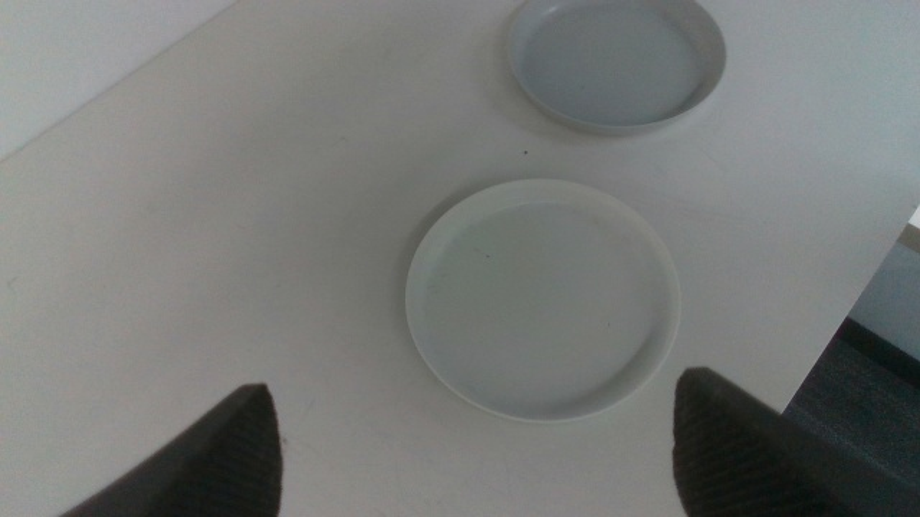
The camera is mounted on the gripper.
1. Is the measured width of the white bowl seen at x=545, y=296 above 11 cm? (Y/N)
Y
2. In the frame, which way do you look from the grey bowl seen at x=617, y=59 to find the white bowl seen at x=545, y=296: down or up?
down
